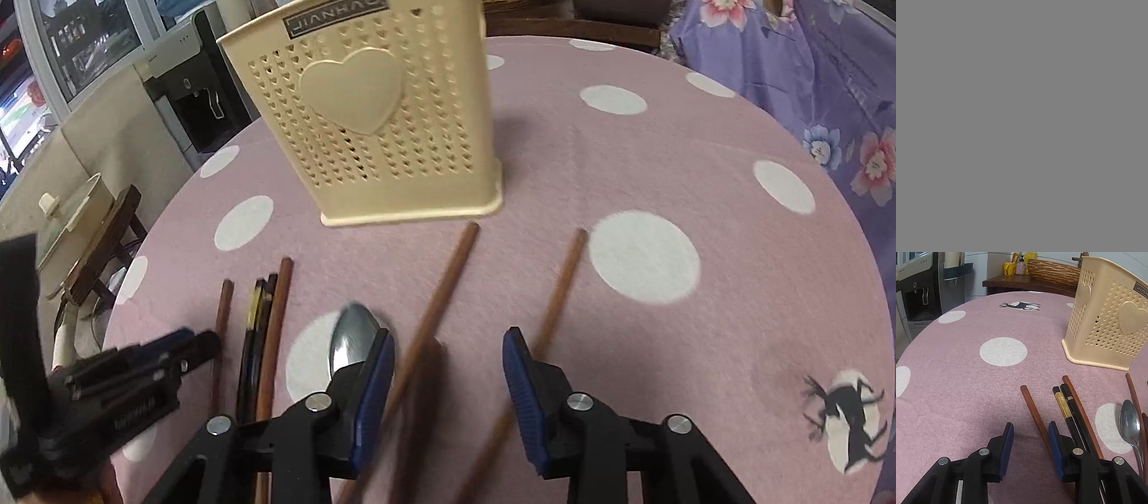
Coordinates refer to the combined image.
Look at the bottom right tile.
Operator: Estimate how far from the lens the round table located at [951, 379] is.
(A) 16.0 cm
(B) 5.8 cm
(C) 3.5 cm
(D) 9.7 cm
Robot: (A) 16.0 cm
Operator: Quick one: the woven basket located at [1050, 272] nearer the lens than the metal spoon located at [1129, 422]?
(A) No
(B) Yes
Robot: (A) No
Operator: Check whether the spot at [1017, 280] lies at a greater depth than the cream perforated utensil holder located at [1113, 323].
(A) Yes
(B) No
Robot: (A) Yes
Operator: Okay, the spot at [956, 479] versus the spot at [1000, 402]: which one's closer to the camera?
(A) the spot at [1000, 402]
(B) the spot at [956, 479]
Robot: (B) the spot at [956, 479]
Operator: Tell me the distance between the round table located at [951, 379] and the metal spoon located at [1129, 422].
(A) 22.3 cm
(B) 13.6 cm
(C) 36.7 cm
Robot: (A) 22.3 cm
Operator: distance camera the dark wooden utensil located at [1147, 432]
(A) 11.3 cm
(B) 24.4 cm
Robot: (A) 11.3 cm
